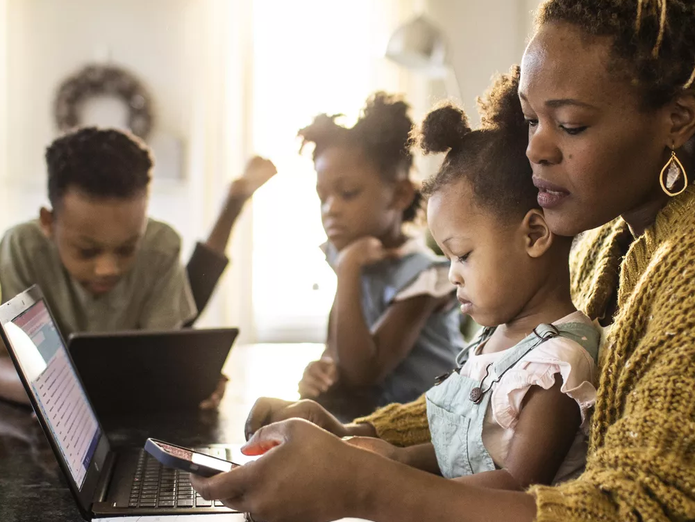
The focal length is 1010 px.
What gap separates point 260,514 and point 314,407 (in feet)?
1.54

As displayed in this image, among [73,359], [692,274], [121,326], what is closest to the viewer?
[692,274]

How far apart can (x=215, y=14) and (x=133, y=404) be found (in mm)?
3886

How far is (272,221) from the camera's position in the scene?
5.39 m

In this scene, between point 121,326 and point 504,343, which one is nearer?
point 504,343

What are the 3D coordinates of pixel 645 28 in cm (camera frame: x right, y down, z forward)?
(30, -24, 102)

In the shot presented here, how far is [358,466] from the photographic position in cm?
90

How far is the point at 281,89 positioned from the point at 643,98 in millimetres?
4531

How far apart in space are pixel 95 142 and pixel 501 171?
1339mm

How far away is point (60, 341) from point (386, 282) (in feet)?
3.11

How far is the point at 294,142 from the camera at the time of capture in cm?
548

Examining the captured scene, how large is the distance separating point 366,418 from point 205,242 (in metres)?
1.35

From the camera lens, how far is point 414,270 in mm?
2202

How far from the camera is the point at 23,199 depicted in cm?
539

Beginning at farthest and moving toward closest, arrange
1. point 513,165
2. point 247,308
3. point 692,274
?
point 247,308, point 513,165, point 692,274

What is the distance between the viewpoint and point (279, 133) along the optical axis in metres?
5.46

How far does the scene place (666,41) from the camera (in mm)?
1018

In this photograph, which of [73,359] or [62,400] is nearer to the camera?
[62,400]

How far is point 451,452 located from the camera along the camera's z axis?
1.22 metres

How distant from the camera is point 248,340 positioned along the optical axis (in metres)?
5.35

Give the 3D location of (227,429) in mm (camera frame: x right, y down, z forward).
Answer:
(-195, 275, 1654)

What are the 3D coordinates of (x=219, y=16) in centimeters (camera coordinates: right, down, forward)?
(-67, -128, 535)

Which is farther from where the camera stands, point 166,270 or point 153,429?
point 166,270
